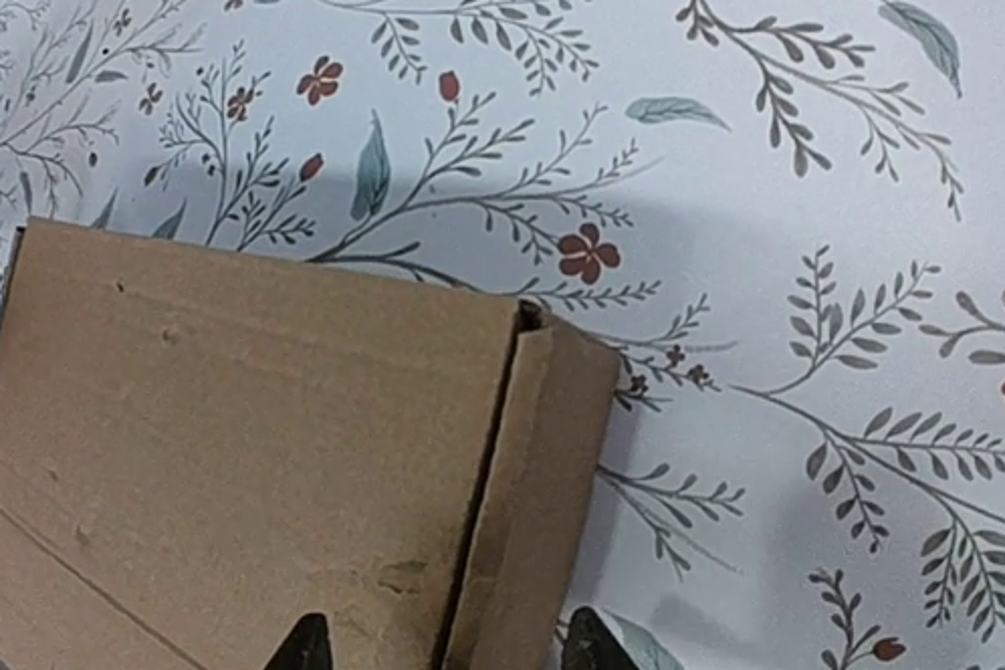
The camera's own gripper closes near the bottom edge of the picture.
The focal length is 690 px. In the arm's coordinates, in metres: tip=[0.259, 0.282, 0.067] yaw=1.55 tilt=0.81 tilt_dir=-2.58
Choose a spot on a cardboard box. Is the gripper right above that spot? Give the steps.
Cardboard box: at (239, 442)
Where the gripper would land: (477, 624)
Offset right in the picture ≈ -0.051 m
Offset up in the picture ≈ 0.031 m
Picture right, in the arm's axes = (cos(yaw), sin(yaw)) = (cos(1.55), sin(1.55)) = (0.021, 1.000)
Picture up, in the arm's axes = (-sin(yaw), cos(yaw)) = (-1.000, 0.021)
Move = offset right · picture right + offset up · picture up = -0.051 · (0.021, 1.000) + 0.031 · (-1.000, 0.021) = (-0.032, -0.050) m
Target = tip + move = (0.259, 0.282) + (-0.032, -0.050) = (0.227, 0.232) m
Length of the move = √((-0.032)² + (-0.050)²) = 0.059 m
Lined up (within 0.02 m)? 0.059 ≥ 0.02, so no
